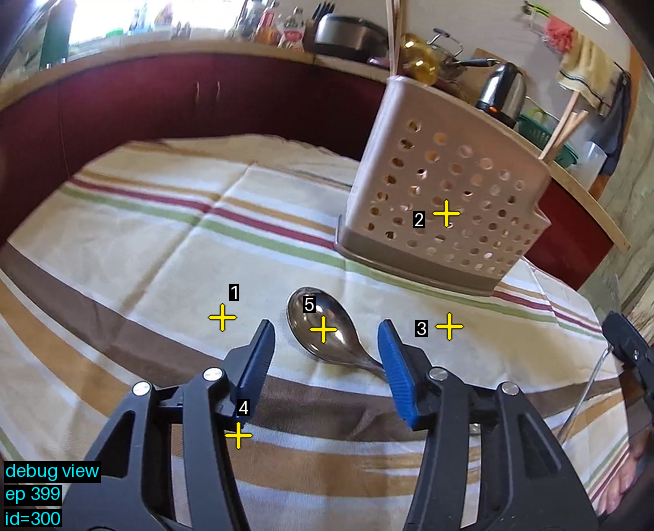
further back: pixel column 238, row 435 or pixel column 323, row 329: Pixel column 323, row 329
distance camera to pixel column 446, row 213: 6.7 in
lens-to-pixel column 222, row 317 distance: 5.6 in
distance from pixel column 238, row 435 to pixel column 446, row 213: 7.7 in
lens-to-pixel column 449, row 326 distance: 7.3 in
